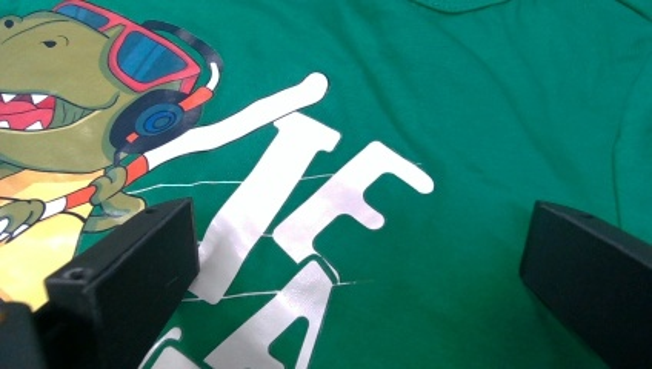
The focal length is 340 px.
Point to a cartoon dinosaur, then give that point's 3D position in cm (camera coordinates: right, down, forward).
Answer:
[68, 100], at (-9.6, -3.1, 12.3)

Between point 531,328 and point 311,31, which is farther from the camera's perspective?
point 311,31

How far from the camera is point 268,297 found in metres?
0.092

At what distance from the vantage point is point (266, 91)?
0.411ft

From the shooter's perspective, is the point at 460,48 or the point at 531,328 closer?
the point at 531,328

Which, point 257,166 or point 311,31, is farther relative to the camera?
point 311,31

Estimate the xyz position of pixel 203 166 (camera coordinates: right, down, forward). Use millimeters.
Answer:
(-40, -6, 110)

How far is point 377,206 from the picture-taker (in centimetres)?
10.3

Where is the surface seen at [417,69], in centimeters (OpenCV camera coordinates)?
(3.6, -4.4, 12.9)

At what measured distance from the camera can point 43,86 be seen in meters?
0.127

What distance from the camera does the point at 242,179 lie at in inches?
4.26

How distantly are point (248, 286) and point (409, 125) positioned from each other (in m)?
0.069

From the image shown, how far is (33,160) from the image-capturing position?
111 mm

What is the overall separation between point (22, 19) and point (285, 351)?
17.6 cm

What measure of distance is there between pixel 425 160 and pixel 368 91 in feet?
0.139

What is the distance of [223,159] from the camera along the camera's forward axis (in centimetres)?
11.2

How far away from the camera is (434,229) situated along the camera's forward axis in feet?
0.281

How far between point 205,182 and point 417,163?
66mm
